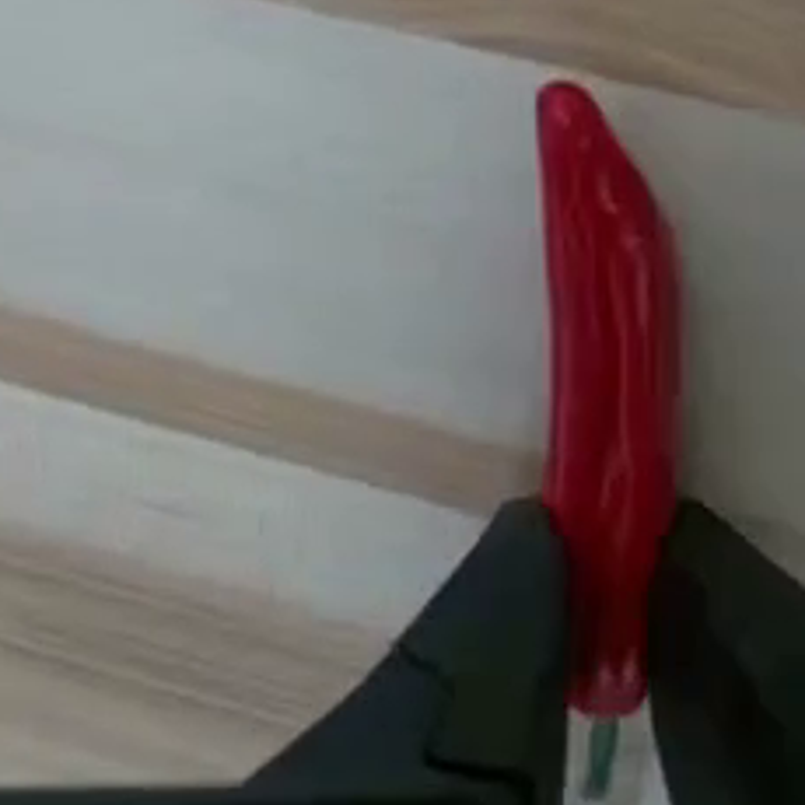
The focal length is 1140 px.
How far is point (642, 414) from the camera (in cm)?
9.5
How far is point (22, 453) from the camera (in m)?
0.12
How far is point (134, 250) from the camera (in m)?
0.11
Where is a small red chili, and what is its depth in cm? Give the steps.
Pixel: (607, 355)
Endpoints: (607, 120), (614, 715)
Apparent size = sqrt((614 - 607)^2 + (715 - 120)^2) = 595 px
True size ≈ 5.2 cm
Distance = focal length * true size / apparent size = 1140 * 5.2 / 595 = 10.0 cm
